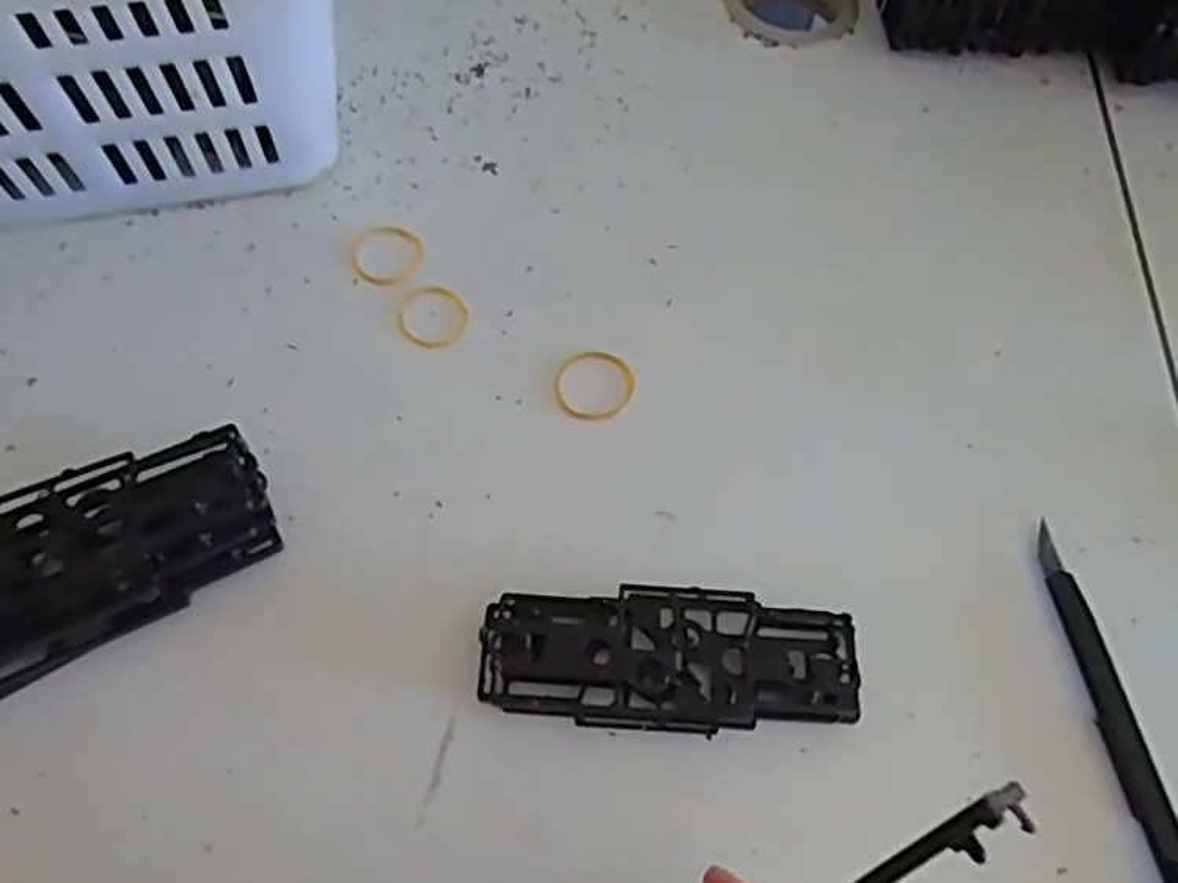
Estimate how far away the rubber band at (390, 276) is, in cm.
40.7
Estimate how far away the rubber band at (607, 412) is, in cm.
38.1
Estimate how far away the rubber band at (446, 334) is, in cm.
39.3
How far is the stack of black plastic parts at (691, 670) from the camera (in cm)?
32.2
